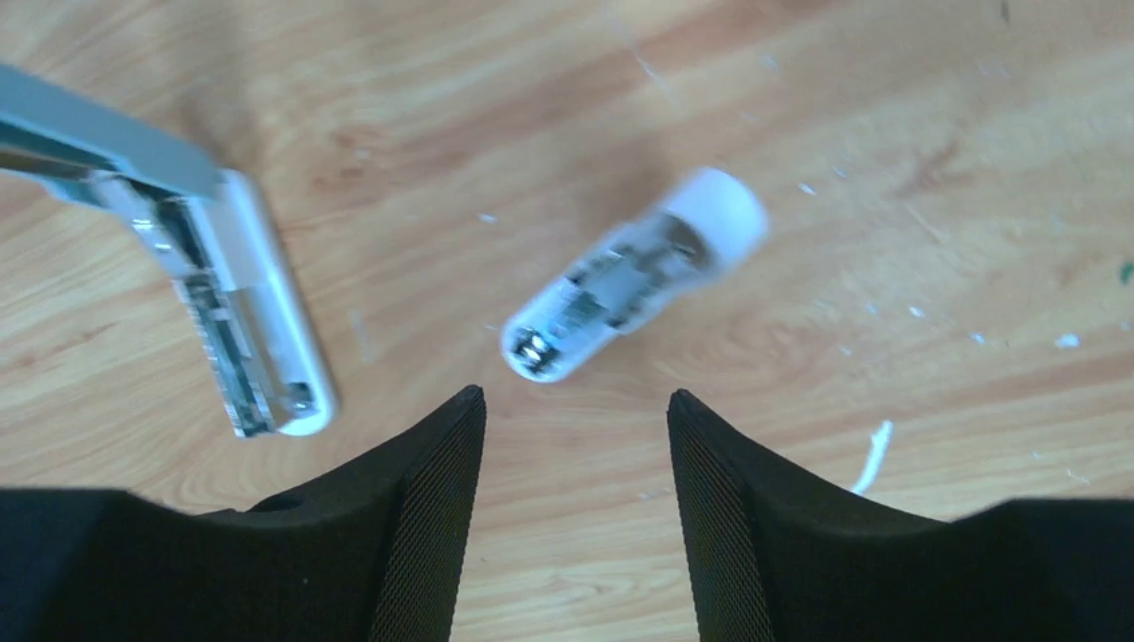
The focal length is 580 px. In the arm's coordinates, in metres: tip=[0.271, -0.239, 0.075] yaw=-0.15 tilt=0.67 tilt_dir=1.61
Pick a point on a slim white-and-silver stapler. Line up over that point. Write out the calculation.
Slim white-and-silver stapler: at (256, 336)
Going straight down, the gripper lands at: (597, 353)
Error right in the image ≈ -0.123 m
Error up in the image ≈ 0.001 m
Image right, in the arm's axes = (cos(yaw), sin(yaw)) = (cos(-0.15), sin(-0.15)) = (0.989, -0.149)
Image up, in the arm's axes = (-sin(yaw), cos(yaw)) = (0.149, 0.989)
Move = error right × image right + error up × image up = -0.123 × (0.989, -0.149) + 0.001 × (0.149, 0.989) = (-0.121, 0.019) m
Goal = tip + move = (0.271, -0.239) + (-0.121, 0.019) = (0.150, -0.220) m
Length of the move = √((-0.121)² + 0.019²) = 0.122 m
Lined up to begin with (within 0.02 m)? 0.122 ≥ 0.02, so no
